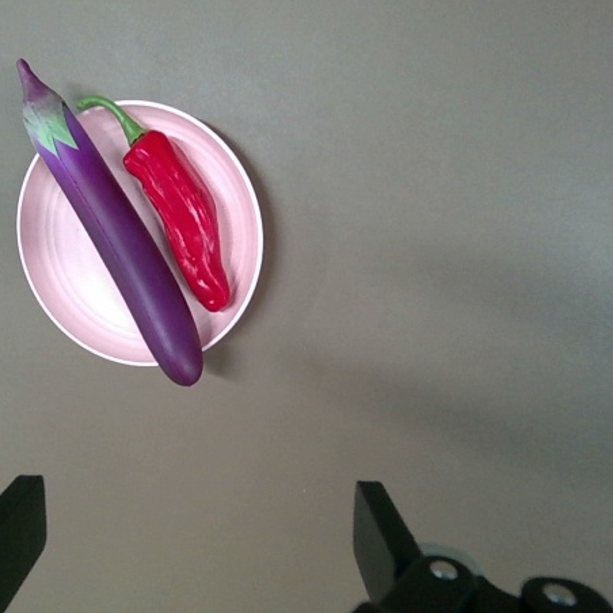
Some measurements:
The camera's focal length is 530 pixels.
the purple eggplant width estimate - 37 millimetres
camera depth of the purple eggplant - 365 millimetres
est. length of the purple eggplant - 252 millimetres
